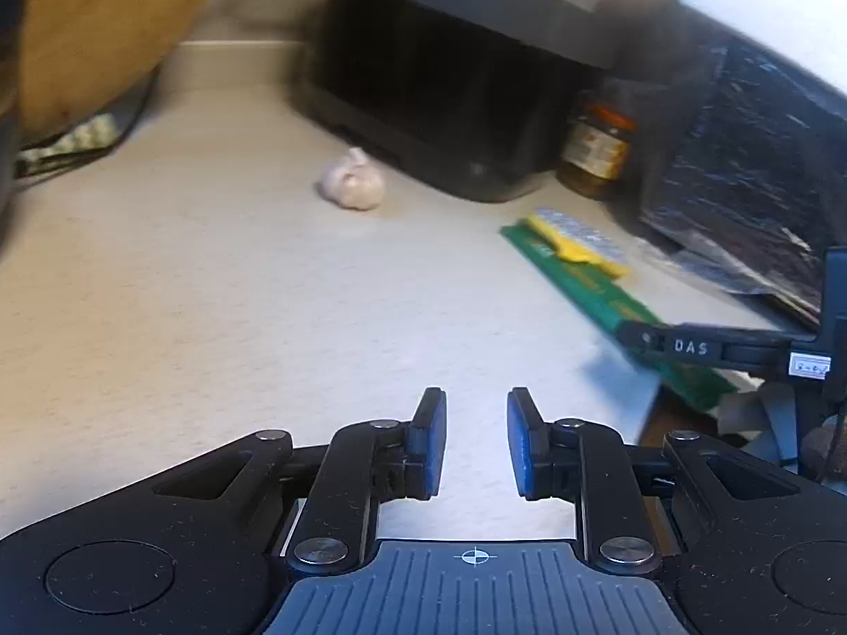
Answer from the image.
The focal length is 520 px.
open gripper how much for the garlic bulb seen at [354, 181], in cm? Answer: 5.4
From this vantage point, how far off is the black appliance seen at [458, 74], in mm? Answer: 454
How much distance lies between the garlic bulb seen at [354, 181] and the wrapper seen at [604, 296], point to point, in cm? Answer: 22.1
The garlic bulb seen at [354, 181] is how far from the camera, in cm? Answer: 40.6
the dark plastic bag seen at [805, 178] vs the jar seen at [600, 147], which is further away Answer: jar
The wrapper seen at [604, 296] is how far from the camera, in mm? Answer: 407
